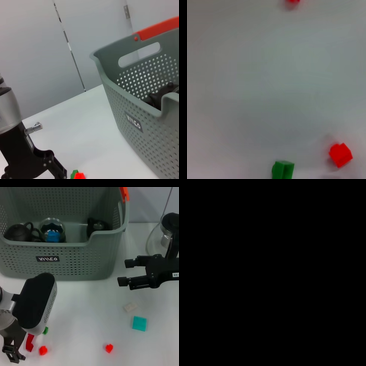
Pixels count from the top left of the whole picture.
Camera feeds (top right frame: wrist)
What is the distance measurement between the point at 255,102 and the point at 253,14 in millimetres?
84

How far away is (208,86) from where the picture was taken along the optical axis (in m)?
0.210

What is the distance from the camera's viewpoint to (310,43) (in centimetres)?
21.0

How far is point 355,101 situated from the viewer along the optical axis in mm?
201

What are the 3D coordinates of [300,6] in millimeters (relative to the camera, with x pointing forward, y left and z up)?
(214, -22, 78)

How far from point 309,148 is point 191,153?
10.3 cm

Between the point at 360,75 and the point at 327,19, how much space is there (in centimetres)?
6.1

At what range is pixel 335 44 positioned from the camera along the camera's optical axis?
20.8cm

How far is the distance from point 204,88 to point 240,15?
76mm

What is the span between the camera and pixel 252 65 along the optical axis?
8.26 inches

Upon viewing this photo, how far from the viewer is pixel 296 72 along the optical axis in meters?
0.207

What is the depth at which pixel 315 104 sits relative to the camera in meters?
0.203

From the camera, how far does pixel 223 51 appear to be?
0.698 ft

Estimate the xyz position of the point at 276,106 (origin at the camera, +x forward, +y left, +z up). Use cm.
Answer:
(20.4, 0.1, -1.5)

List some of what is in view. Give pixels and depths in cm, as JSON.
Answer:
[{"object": "small red block", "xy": [341, 155], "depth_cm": 18.3}, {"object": "green block", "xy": [283, 169], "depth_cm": 18.4}]
